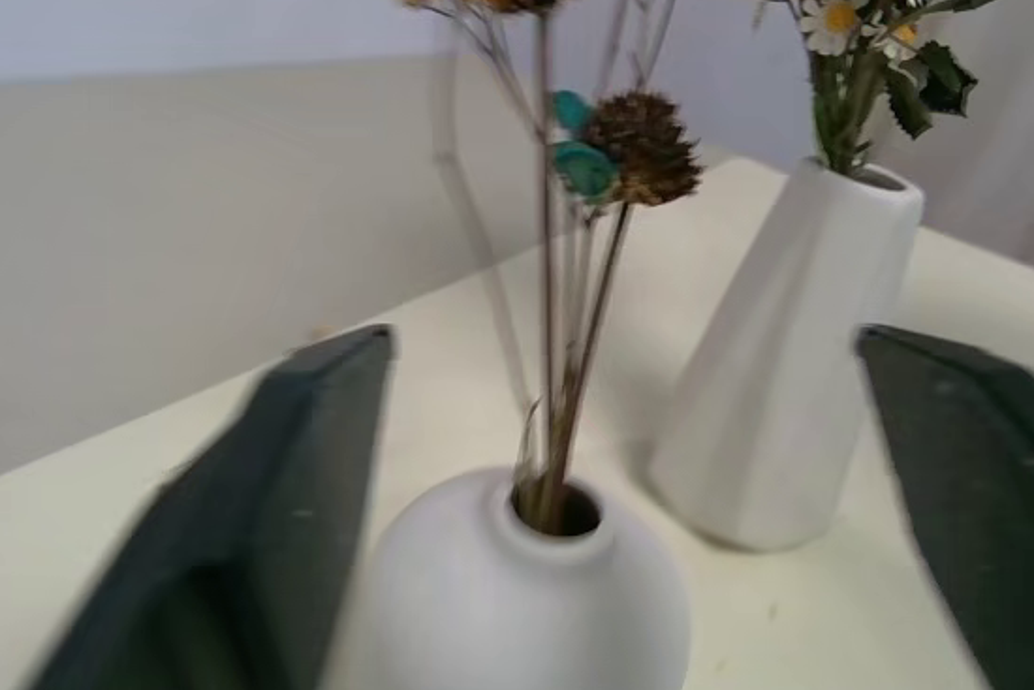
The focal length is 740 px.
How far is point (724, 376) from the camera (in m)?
0.262
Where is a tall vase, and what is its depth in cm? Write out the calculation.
Pixel: (767, 407)
Edges: (726, 543), (837, 176)
Span in the image = √((837 − 726)² + (543 − 176)²) = 383 px
Real span ≈ 14.0 cm
Distance from the camera = focal length × real span ÷ span in the image = 740 × 14.0 ÷ 383 = 27.0 cm
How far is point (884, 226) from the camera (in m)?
0.240
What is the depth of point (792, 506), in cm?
27.9
